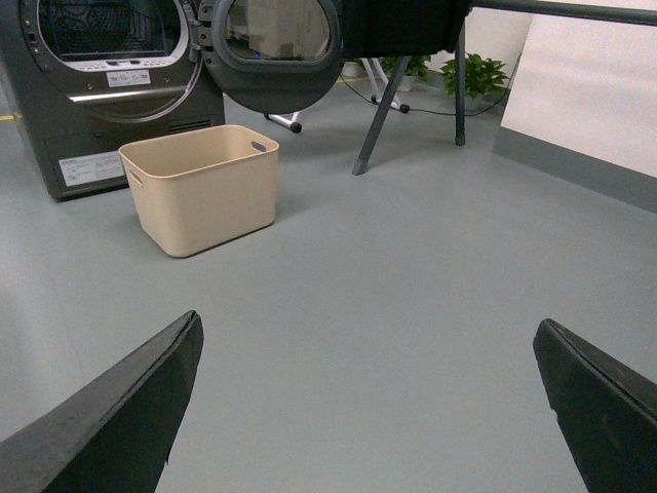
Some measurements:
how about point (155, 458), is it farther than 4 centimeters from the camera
yes

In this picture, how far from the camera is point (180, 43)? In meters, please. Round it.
1.25 meters.

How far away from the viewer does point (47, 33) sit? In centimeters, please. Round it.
121 centimeters.

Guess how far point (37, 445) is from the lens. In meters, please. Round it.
0.06 meters, roughly.

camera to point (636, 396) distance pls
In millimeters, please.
Approximately 72 millimeters.

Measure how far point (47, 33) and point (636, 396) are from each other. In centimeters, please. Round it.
Roughly 160 centimeters.

